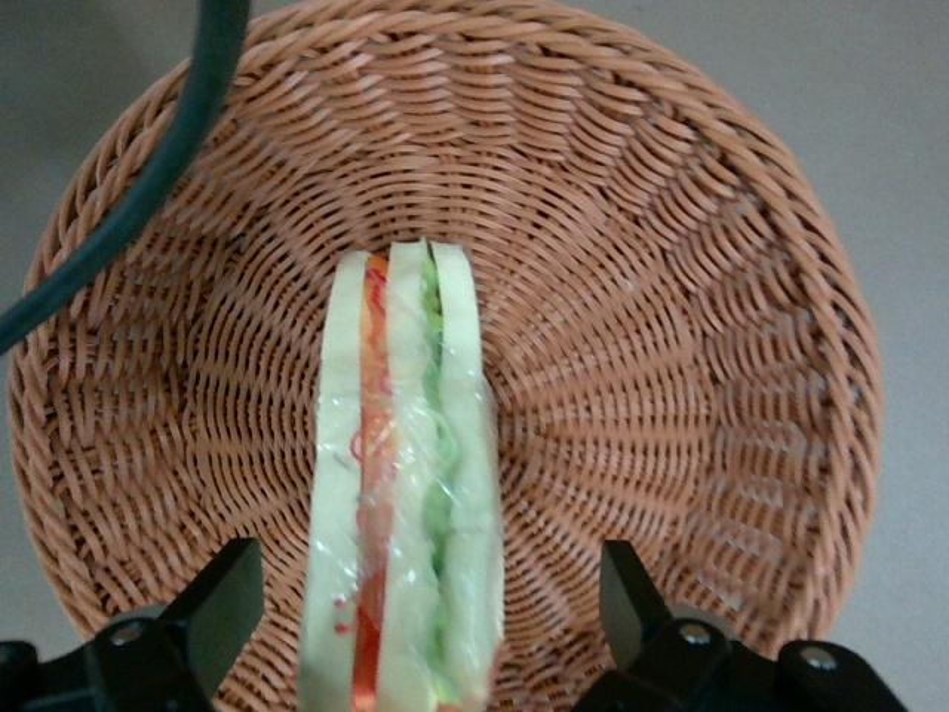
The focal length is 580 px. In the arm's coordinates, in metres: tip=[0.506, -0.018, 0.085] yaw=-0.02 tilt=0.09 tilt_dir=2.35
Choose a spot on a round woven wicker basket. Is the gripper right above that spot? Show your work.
Round woven wicker basket: pixel (696, 297)
Where the gripper would land: (435, 547)
Offset right in the image ≈ 0.093 m
Offset up in the image ≈ 0.071 m
Image right, in the arm's axes = (cos(yaw), sin(yaw)) = (cos(-0.02), sin(-0.02)) = (1.000, -0.020)
Image up, in the arm's axes = (-sin(yaw), cos(yaw)) = (0.020, 1.000)
Move = offset right × image right + offset up × image up = 0.093 × (1.000, -0.020) + 0.071 × (0.020, 1.000) = (0.094, 0.069) m
New position = tip + move = (0.506, -0.018) + (0.094, 0.069) = (0.600, 0.051) m
Distance to move = √(0.094² + 0.069²) = 0.117 m
Lined up (within 0.02 m)? 0.117 ≥ 0.02, so no
